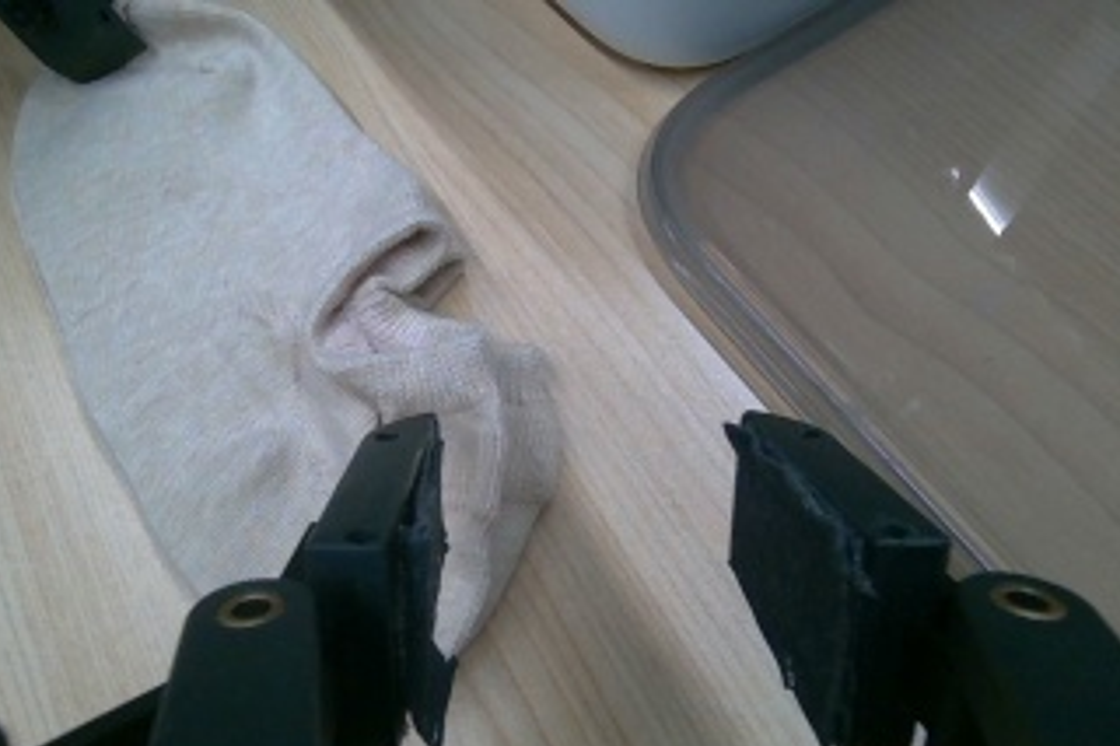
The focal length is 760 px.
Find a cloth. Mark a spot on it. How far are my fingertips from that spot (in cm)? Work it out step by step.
Where the fingertips would meet: at (584, 464), depth ≈ 11.2 cm
Cloth: at (250, 250), depth ≈ 17.7 cm
Ahead = object depth − fingertip depth = 17.7 − 11.2 = 6.5 cm
Right of the fingertips ≈ -7.3 cm
Down from the fingertips ≈ -4.6 cm
Total distance = √(ahead² + right² + down²) = √(6.5² + (-7.3)² + (-4.6)²) = 10.8 cm
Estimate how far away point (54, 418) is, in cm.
16.6
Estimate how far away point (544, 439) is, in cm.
15.4
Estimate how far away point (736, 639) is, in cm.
13.6
